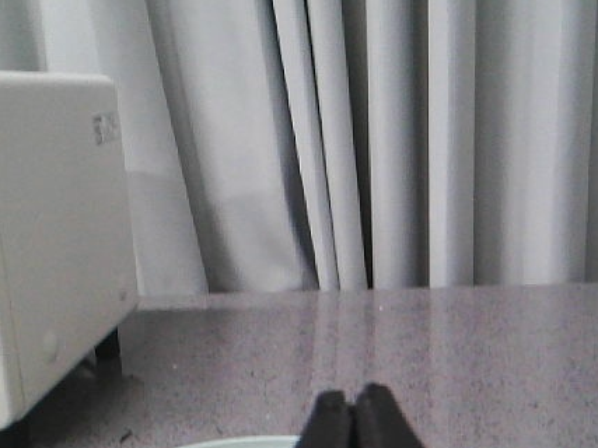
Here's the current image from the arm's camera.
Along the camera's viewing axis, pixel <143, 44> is 67.3 centimeters out.
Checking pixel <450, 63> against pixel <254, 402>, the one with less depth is pixel <254, 402>.
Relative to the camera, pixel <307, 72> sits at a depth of 67.0 centimeters.
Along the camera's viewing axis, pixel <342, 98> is 67.2 centimeters out.
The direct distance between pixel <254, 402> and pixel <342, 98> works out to 34.0 centimeters.
